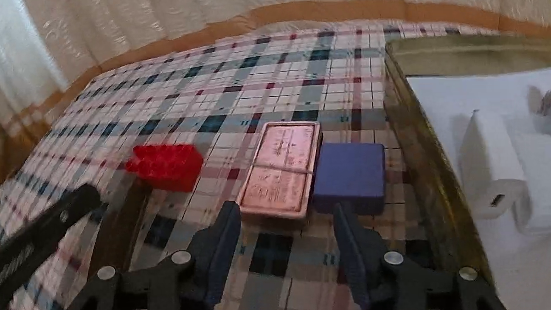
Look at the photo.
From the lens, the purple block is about 0.140 metres away.
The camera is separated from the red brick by 0.177 metres.
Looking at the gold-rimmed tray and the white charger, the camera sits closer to the white charger.
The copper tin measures 0.040 metres across.
